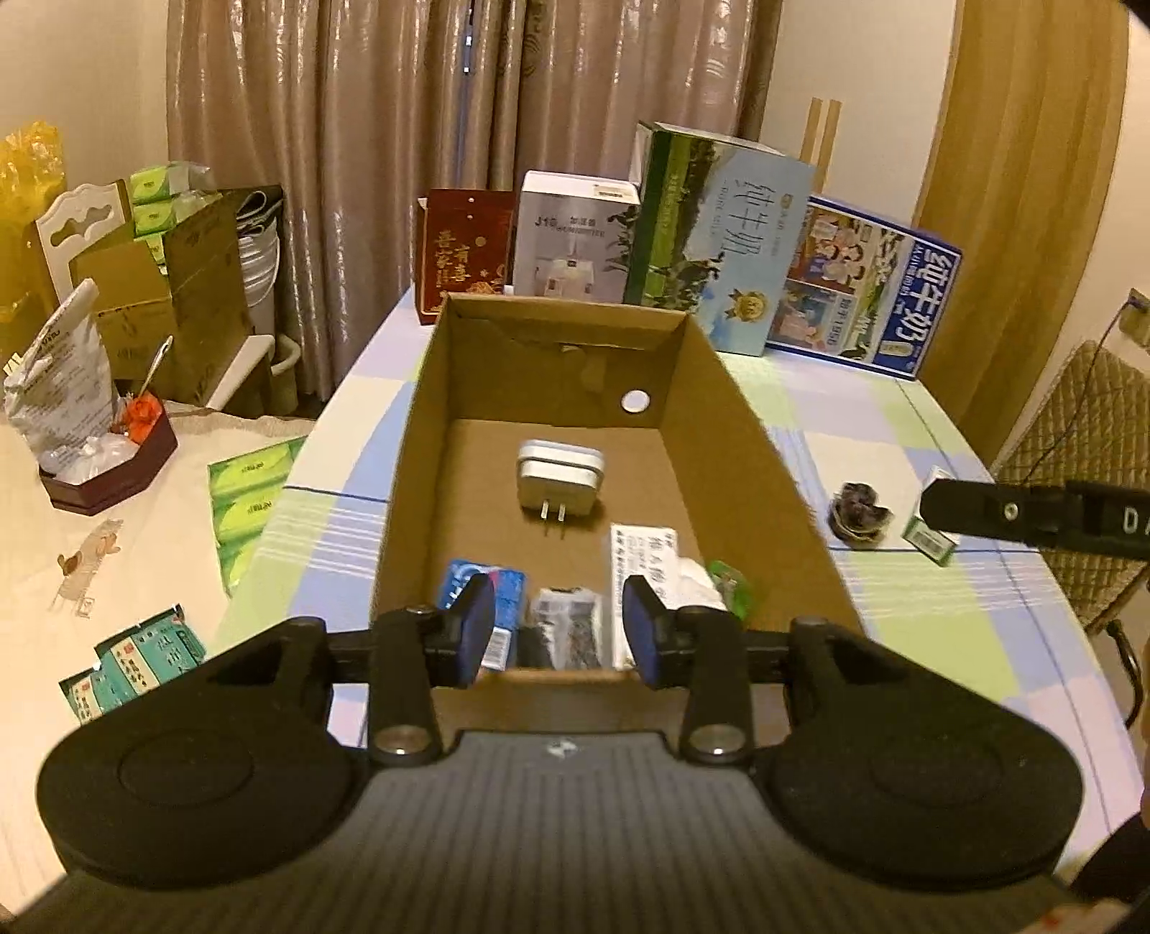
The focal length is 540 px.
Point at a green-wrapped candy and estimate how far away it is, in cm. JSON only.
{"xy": [729, 585], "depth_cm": 31.6}
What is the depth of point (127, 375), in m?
0.832
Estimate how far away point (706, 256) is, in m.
0.593
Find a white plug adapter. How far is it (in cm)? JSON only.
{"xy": [557, 483], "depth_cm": 38.0}
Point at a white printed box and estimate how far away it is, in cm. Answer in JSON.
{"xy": [643, 557], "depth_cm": 29.9}
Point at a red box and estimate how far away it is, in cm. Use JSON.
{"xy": [467, 251], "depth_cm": 59.8}
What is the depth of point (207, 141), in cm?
123.3
